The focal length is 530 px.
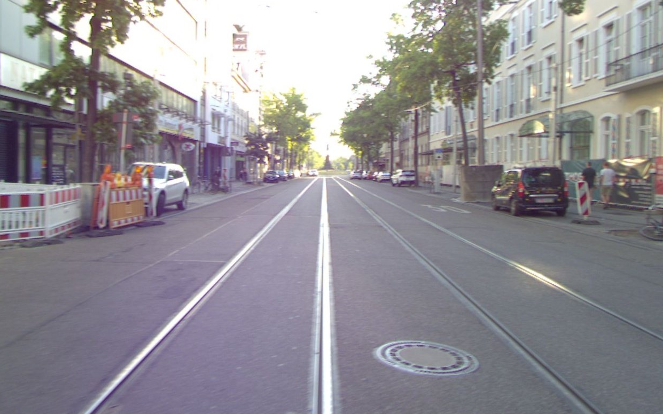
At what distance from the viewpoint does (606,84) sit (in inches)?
945

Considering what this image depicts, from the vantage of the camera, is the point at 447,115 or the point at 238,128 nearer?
the point at 447,115

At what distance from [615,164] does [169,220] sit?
60.3 feet

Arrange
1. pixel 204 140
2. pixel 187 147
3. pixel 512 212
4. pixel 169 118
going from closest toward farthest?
pixel 512 212 < pixel 169 118 < pixel 187 147 < pixel 204 140

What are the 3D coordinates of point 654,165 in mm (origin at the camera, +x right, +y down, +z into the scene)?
(11487, -1500, 21043)

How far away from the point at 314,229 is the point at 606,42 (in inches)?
777

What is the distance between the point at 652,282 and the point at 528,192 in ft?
41.8

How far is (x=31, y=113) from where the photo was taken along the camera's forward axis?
15182mm

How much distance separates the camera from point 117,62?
2544cm

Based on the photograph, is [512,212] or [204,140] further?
[204,140]

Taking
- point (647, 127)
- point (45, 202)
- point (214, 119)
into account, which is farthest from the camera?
point (214, 119)

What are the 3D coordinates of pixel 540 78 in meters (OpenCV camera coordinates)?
(12.19, -7.41, 33.30)

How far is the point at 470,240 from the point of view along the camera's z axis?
12.0 m

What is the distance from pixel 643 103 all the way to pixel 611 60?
215 centimetres

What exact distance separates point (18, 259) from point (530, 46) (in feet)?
109

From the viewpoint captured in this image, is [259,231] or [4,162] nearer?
[259,231]

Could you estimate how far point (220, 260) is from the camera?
331 inches

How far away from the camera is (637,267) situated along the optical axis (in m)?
9.06

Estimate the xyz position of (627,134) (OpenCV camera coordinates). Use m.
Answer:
(12.28, -3.00, 24.31)

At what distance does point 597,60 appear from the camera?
26496 millimetres

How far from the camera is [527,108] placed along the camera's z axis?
116 ft

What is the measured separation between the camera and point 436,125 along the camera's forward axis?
205 feet

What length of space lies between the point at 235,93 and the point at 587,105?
40.2 m
